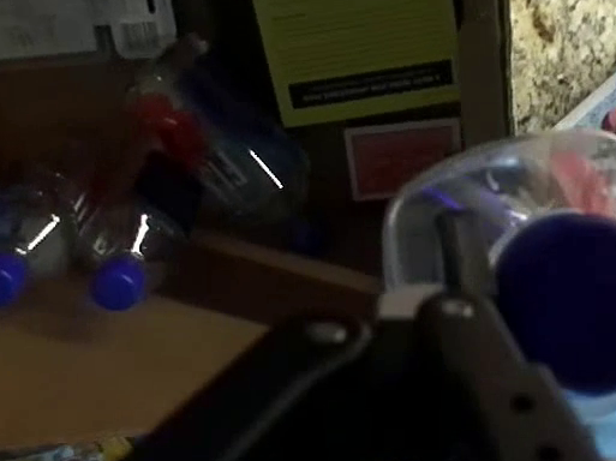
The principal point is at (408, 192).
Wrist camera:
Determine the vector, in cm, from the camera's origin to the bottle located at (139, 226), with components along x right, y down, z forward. (-18.0, 2.4, 58.7)
